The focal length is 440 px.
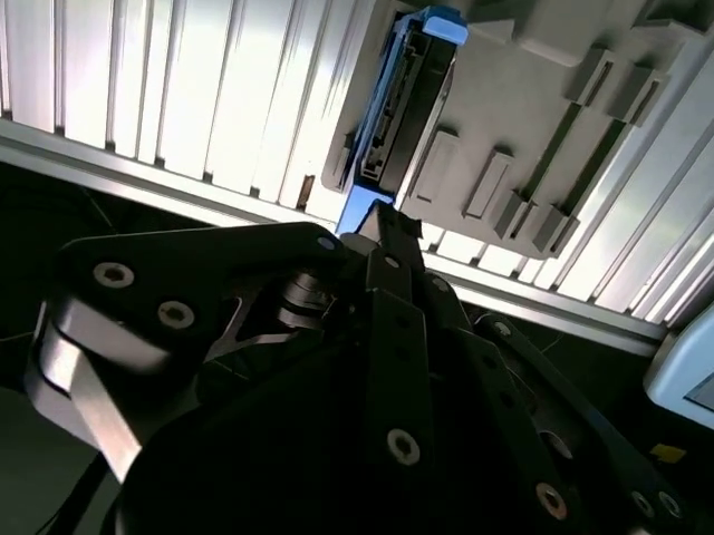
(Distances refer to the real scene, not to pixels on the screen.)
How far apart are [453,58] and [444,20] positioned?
1.8 cm

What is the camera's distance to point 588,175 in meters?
0.337

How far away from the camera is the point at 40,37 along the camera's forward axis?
31.3cm

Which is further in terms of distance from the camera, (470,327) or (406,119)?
(406,119)

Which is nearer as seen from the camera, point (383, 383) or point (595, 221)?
point (383, 383)

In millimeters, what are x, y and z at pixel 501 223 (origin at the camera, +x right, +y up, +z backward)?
(117, 34, -352)

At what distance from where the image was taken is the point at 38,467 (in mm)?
1403

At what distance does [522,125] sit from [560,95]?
0.106ft

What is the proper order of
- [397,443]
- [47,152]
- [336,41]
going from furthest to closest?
1. [47,152]
2. [336,41]
3. [397,443]

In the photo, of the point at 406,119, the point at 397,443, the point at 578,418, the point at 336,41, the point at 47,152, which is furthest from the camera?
the point at 47,152

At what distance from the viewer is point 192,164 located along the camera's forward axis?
0.356 metres

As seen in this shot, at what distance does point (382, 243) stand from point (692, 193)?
346 mm

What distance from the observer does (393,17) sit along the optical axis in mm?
269

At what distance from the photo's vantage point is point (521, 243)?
0.368 m

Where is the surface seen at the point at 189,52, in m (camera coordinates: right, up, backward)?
(-0.120, 0.154, -0.316)

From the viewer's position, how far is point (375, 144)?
192 mm

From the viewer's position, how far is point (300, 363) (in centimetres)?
8.1

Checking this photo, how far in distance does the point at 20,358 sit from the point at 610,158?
188.6cm

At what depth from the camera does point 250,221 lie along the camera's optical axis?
37.9 centimetres

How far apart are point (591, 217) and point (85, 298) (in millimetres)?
385

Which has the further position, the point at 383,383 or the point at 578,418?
the point at 578,418

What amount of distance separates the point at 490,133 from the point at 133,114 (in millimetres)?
273

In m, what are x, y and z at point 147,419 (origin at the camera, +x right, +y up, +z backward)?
(-0.032, -0.024, -0.067)
